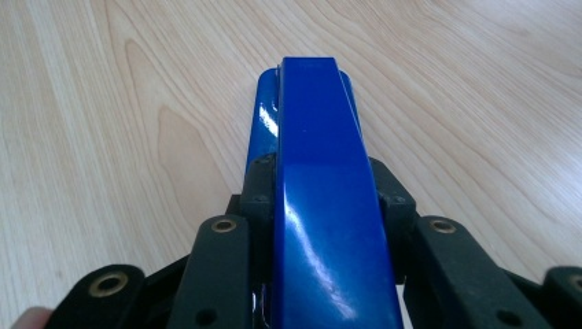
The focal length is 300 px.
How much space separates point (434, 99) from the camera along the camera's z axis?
0.541ft

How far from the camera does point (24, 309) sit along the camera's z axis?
0.366ft

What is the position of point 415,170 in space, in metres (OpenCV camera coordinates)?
(0.060, 0.003, 0.143)

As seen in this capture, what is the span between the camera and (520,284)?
6.0cm

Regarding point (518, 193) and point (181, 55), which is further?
point (181, 55)

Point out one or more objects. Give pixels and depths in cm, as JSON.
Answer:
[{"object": "glossy blue stapler", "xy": [316, 137], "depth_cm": 8.9}]

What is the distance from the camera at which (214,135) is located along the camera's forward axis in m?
0.150

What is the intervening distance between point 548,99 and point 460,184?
0.084 meters

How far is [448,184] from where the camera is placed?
0.461 feet

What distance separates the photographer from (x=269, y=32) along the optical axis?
0.186 meters

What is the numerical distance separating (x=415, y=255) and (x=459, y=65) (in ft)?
0.503

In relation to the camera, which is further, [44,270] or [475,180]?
[475,180]

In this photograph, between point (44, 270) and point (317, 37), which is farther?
point (317, 37)

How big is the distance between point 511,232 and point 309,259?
0.373 ft

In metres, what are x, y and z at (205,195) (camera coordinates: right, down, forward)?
(-0.038, 0.014, 0.135)

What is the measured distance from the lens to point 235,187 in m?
0.137

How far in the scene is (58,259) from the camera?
120 mm

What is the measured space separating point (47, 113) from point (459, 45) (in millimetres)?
239
